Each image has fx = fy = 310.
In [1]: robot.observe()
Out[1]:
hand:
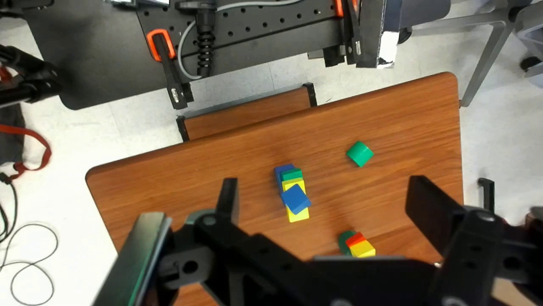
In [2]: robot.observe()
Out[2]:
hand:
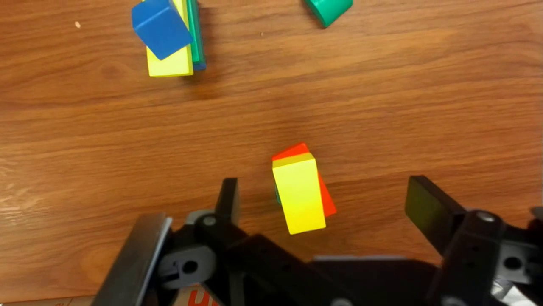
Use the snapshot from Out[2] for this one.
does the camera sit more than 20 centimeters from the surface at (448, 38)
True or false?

true

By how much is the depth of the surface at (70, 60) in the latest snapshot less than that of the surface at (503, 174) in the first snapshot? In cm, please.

130.2

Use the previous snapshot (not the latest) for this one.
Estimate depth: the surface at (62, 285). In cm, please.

130.9

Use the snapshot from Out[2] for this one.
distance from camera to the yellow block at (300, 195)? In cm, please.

23.9

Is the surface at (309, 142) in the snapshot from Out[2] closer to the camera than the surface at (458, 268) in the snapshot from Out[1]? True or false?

false

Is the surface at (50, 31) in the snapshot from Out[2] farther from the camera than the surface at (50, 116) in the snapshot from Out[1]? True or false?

false

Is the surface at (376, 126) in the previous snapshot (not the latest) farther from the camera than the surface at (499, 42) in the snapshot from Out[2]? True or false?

true

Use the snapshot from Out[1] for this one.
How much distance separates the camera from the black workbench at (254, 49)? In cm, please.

46.0

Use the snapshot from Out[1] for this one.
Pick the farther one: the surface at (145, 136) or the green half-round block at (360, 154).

surface at (145, 136)

